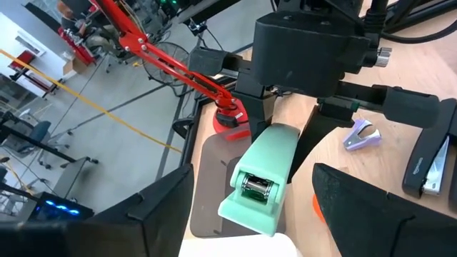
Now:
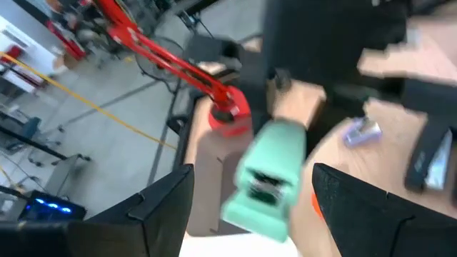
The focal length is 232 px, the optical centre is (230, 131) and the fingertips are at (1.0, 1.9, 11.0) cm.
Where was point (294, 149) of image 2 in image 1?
[286, 152]
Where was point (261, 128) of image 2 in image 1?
[260, 133]
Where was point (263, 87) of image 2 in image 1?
[260, 96]
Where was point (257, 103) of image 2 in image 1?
[254, 110]
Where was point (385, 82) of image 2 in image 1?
[373, 92]
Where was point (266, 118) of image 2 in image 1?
[265, 123]
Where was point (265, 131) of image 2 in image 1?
[262, 138]
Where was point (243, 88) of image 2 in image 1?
[240, 98]
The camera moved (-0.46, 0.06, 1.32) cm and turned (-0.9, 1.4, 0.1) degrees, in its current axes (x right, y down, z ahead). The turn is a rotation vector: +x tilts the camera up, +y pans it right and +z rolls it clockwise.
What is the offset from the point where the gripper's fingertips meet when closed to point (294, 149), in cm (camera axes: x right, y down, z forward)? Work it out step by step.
Same point in image 1: (286, 152)
Lens distortion: small
With the camera's turn undone = (286, 152) rotated by (0.9, -1.4, -0.1) degrees = (280, 148)
Disparity in x = 280 - 294 = -14 px
Pixels from centre = 280 - 230 = 50 px
Depth = (focal length * move right - pixels from centre * move ahead) / disparity = (232 * (-0.46) - 50 * 1.32) / (-14) = (-106.72 - 66) / (-14) = -172.72 / (-14) = 12.3 cm
Right of the camera = (x - centre x) * depth / focal length = (294 - 230) * 12.3 / 232 = 3.4 cm
Down from the camera = (y - centre y) * depth / focal length = (149 - 131) * 12.3 / 232 = 1.0 cm
Offset = (right, down, depth) - fingertips = (3.4, 1.0, 12.3) - (1.0, 1.9, 11.0) = (2.4, -0.9, 1.3) cm
Would closing now pinch that exact spot? no
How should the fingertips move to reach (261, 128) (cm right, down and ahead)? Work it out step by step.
Same point in image 1: (260, 133)
Lens distortion: small
With the camera's turn undone = (260, 133) rotated by (0.9, -1.4, -0.1) degrees = (254, 129)
Disparity in x = 254 - 261 = -7 px, too small to triangulate
Depth ≈ 18.3 cm
Right of the camera = (x - centre x) * depth / focal length = (261 - 230) * 18.3 / 232 = 2.4 cm
Down from the camera = (y - centre y) * depth / focal length = (128 - 131) * 18.3 / 232 = -0.2 cm
Offset = (right, down, depth) - fingertips = (2.4, -0.2, 18.3) - (1.0, 1.9, 11.0) = (1.4, -2.1, 7.3) cm
Would closing now pinch that exact spot? no
